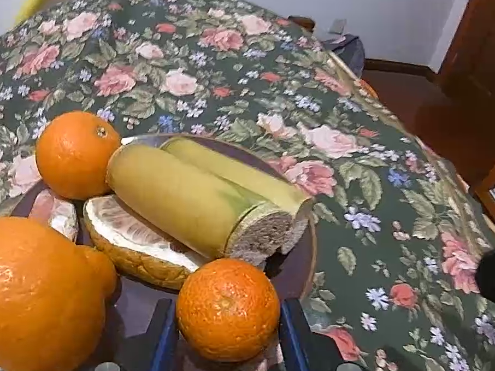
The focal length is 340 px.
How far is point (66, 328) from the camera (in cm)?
9.9
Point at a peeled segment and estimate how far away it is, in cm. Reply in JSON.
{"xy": [58, 212], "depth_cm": 18.5}
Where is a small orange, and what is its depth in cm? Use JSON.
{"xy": [228, 311], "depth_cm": 10.4}
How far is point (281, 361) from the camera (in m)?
0.157
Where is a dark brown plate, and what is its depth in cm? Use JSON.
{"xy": [299, 264], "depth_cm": 17.2}
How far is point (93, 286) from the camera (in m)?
0.115
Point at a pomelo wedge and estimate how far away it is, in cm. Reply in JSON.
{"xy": [137, 245], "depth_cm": 16.3}
